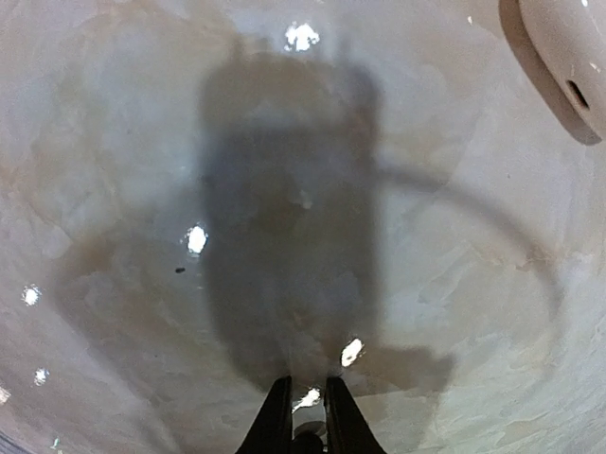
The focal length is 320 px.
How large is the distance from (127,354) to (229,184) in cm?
6.7

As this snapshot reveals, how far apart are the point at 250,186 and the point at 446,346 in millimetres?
75

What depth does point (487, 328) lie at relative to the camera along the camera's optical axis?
8.7 centimetres

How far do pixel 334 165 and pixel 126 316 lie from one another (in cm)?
7.0

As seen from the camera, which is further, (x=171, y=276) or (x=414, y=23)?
(x=171, y=276)

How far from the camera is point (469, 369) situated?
94 millimetres

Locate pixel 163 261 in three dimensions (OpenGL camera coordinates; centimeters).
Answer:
(-3.4, -0.9, -7.4)

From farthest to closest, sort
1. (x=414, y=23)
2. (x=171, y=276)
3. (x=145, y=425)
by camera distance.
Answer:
(x=145, y=425) → (x=171, y=276) → (x=414, y=23)

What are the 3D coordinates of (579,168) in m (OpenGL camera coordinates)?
(0.077, 0.016, -0.067)

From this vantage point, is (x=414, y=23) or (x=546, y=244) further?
(x=546, y=244)

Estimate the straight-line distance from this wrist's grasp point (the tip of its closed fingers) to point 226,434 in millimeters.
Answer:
44

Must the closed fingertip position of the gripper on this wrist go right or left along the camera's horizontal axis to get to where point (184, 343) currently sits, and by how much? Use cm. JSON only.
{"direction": "left", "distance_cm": 3.6}

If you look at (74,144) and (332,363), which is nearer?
(74,144)

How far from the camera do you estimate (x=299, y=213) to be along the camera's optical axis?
0.070 m

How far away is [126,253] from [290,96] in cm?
5.4

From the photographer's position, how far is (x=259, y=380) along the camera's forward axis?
9.1cm

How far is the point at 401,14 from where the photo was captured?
0.053 m

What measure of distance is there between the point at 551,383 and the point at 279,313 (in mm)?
133

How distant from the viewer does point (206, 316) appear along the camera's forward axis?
8.0 centimetres

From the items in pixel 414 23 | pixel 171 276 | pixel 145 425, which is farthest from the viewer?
pixel 145 425

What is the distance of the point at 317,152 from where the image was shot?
2.55 inches

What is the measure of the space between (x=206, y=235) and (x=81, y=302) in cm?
4.9

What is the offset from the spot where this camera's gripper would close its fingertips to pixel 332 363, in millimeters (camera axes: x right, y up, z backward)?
(7, 12, 4)

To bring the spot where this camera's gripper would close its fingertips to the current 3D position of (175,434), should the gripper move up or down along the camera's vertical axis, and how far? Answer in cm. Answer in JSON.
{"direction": "down", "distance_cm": 3.3}

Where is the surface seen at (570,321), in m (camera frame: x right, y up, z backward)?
(0.101, -0.036, -0.090)

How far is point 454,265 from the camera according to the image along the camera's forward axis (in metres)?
0.077

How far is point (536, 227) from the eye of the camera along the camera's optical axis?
0.073 metres
